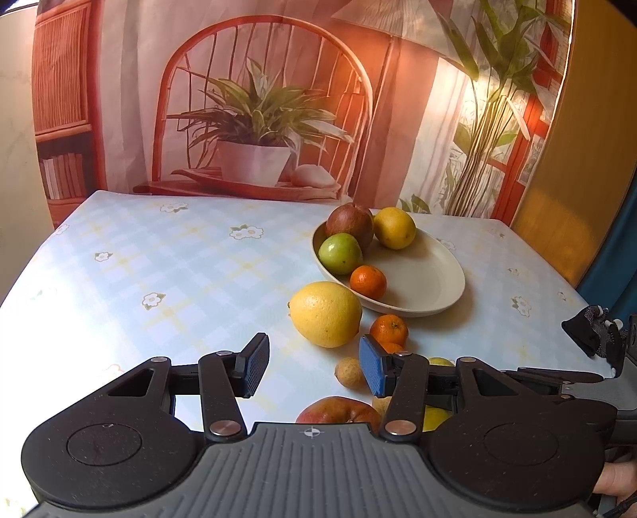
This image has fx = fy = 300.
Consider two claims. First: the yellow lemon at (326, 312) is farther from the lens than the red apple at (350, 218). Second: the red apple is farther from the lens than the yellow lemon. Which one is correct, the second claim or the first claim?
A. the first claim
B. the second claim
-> B
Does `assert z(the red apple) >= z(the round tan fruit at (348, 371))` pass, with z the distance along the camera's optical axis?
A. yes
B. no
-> A
